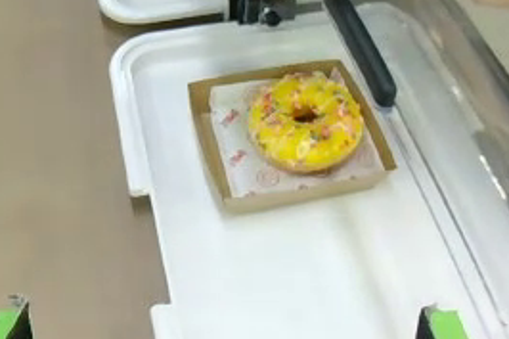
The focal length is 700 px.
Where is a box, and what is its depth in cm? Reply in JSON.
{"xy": [198, 90], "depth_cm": 59.6}
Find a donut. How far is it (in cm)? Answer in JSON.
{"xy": [305, 119], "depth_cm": 57.0}
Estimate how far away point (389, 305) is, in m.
0.474
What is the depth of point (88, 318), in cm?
48.7
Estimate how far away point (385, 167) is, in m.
0.542
